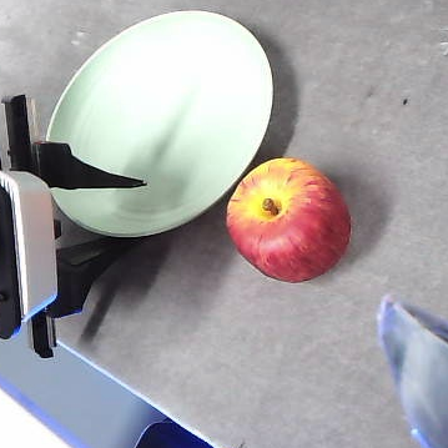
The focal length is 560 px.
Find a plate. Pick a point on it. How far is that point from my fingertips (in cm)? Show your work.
Where the fingertips would meet: at (190, 311), depth ≈ 13.4 cm
Plate: at (171, 117), depth ≈ 46.6 cm
Forward = object depth − fingertip depth = 46.6 − 13.4 = 33.2 cm
Right of the fingertips ≈ -1.6 cm
Down from the fingertips ≈ -9.7 cm
Straight-line distance = √(forward² + right² + down²) = √(33.2² + (-1.6)² + (-9.7)²) = 34.6 cm
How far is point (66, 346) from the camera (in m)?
0.422
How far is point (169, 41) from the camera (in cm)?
49.1
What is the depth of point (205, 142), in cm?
44.0
